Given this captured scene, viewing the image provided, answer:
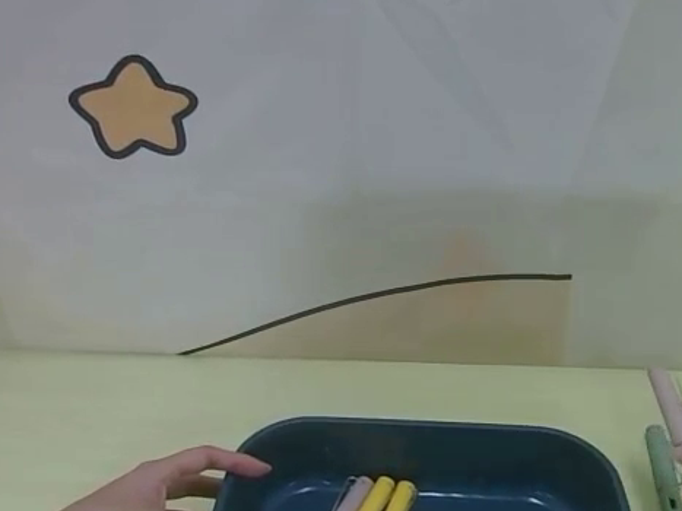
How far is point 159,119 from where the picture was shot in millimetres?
560

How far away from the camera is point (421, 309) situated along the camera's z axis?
0.626m

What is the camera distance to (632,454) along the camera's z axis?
0.546 m

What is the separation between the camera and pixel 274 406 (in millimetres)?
605

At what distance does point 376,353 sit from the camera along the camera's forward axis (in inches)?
25.21

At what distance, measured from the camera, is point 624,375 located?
2.030 feet

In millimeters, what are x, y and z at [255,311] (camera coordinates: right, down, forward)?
(-72, 54, 640)

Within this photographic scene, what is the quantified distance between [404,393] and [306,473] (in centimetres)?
12.3

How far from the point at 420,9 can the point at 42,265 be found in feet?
1.206

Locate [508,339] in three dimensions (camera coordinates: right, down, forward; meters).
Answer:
(0.143, 0.080, 0.627)

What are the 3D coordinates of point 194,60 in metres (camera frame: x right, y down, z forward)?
(-0.101, -0.151, 0.538)

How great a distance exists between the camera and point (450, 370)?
0.633m

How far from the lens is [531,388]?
2.008 feet

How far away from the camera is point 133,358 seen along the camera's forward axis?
2.181 feet
